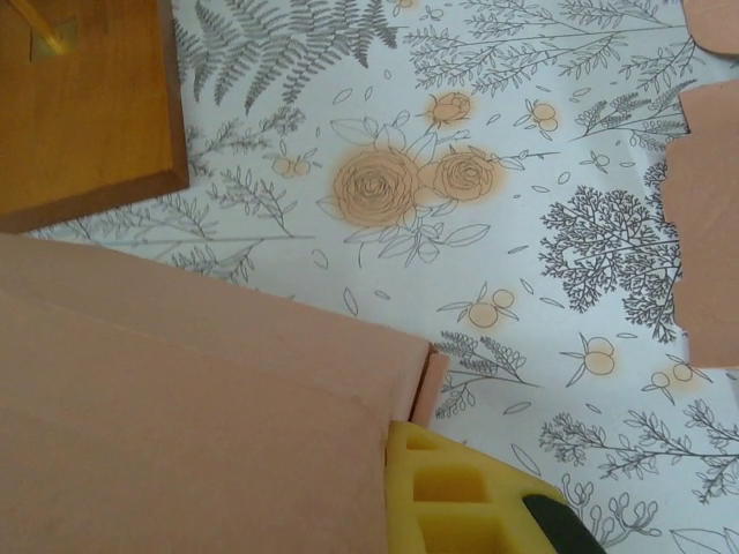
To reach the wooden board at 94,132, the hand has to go left.
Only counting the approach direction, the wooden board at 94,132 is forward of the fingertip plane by 16 cm.
